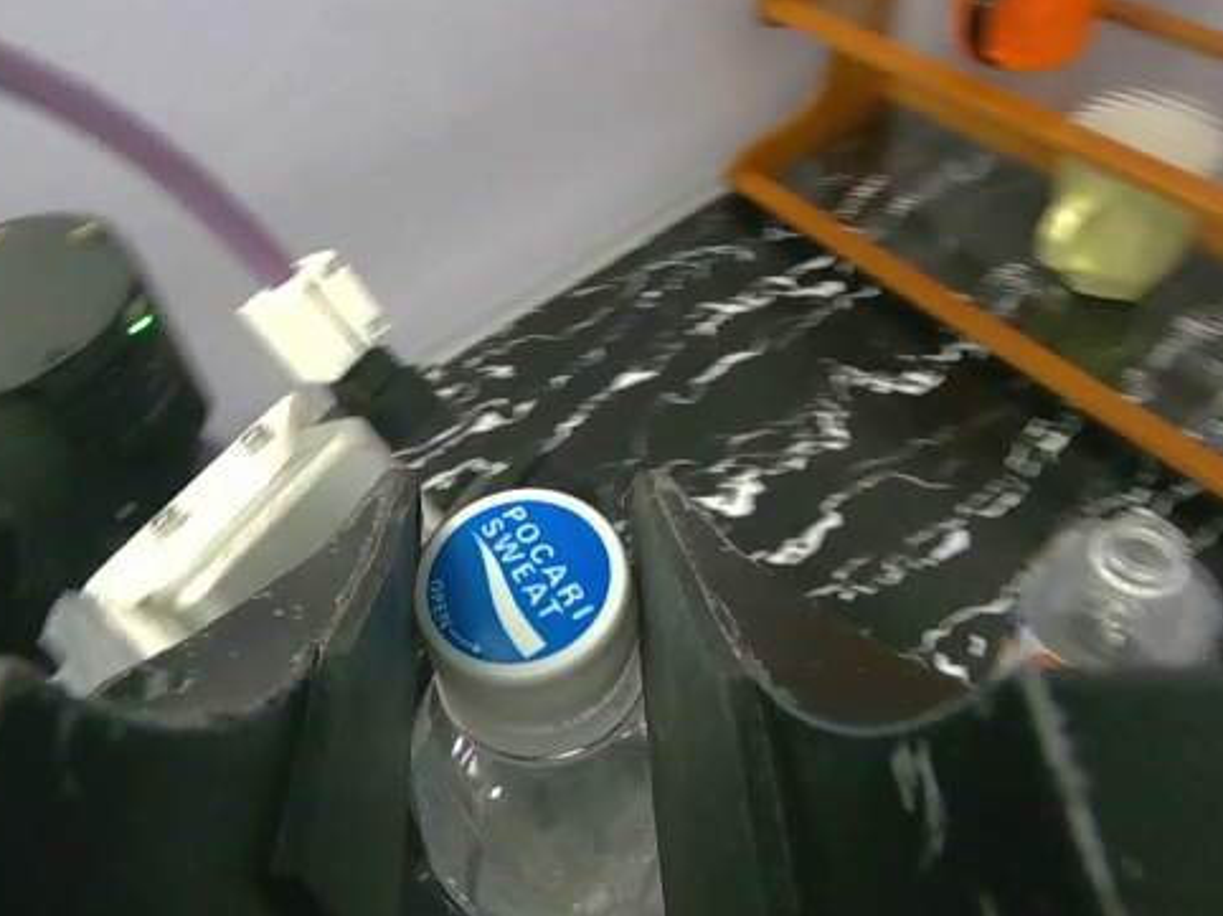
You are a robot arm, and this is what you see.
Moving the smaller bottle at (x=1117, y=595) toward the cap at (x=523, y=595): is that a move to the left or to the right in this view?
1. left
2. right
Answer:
1
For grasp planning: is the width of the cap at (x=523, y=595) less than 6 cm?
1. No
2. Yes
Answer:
2
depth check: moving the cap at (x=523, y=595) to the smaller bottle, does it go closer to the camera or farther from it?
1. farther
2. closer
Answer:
1
